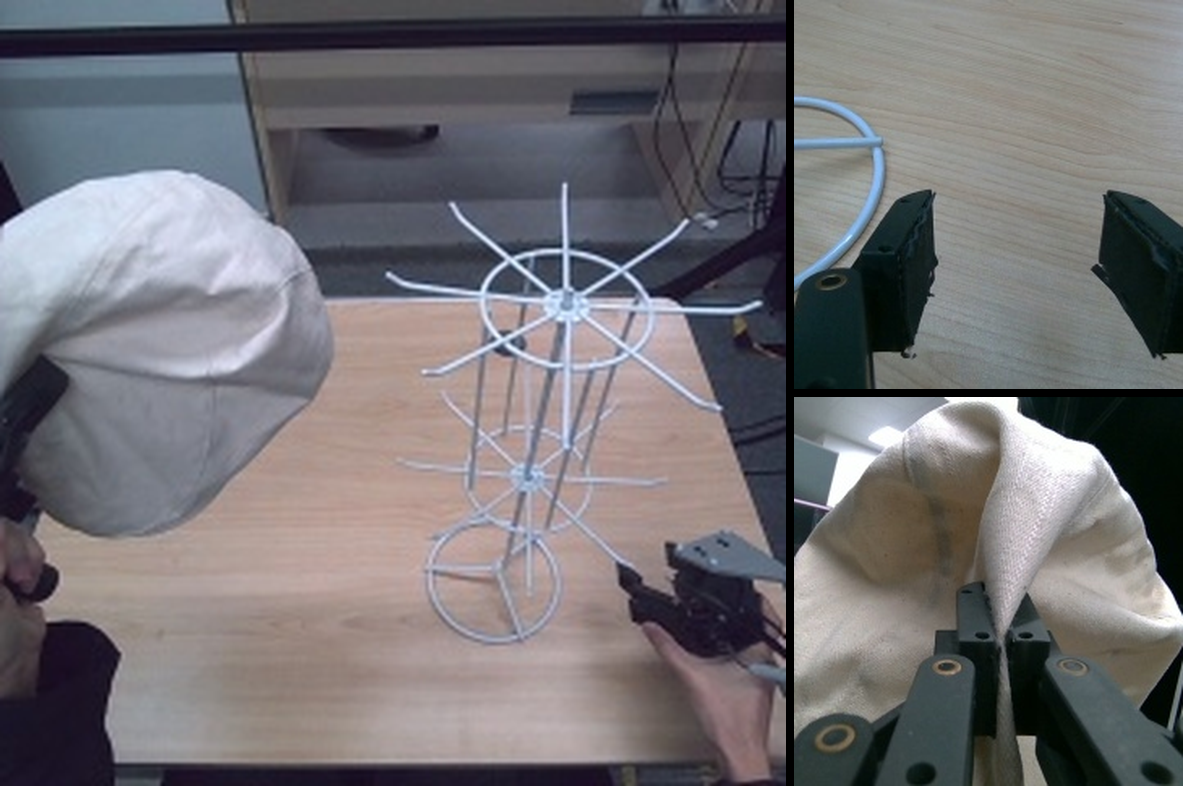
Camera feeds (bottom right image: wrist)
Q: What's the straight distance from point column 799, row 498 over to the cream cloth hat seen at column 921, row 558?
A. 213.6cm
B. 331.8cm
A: A
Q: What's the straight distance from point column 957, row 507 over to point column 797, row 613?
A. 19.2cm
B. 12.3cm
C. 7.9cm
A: C
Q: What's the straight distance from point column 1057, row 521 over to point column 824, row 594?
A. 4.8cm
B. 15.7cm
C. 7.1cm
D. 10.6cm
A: D
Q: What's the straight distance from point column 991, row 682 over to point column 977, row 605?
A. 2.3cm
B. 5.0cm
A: A
